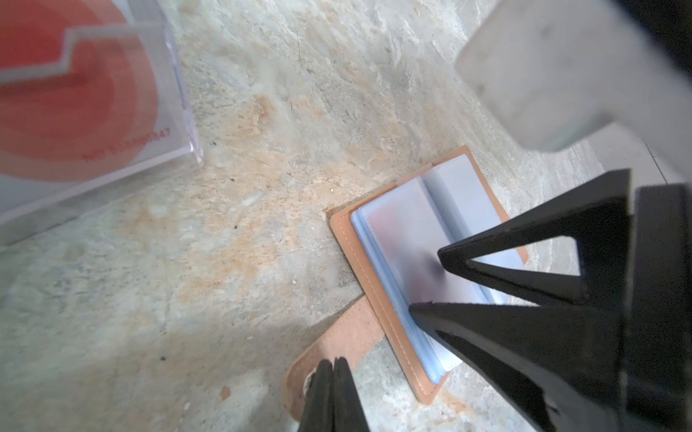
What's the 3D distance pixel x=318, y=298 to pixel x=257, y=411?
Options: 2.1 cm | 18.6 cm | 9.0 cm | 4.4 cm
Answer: 4.4 cm
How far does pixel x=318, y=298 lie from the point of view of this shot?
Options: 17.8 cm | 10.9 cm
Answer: 10.9 cm
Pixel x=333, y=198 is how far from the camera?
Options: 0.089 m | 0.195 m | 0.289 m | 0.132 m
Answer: 0.132 m
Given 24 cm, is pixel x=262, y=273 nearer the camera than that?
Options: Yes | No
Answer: Yes
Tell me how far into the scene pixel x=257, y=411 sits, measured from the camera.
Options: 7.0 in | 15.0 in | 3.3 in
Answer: 3.3 in
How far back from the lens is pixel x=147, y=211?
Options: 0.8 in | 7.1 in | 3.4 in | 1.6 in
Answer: 3.4 in
